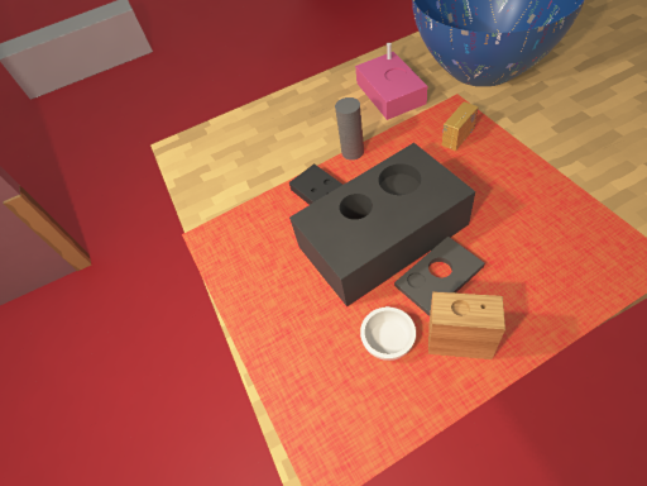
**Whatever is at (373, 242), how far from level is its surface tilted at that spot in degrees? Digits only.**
0

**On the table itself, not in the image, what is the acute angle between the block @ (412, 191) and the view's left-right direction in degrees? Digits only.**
33

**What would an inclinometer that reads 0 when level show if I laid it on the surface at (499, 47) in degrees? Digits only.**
80

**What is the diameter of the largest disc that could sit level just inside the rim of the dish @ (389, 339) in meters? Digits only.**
0.05

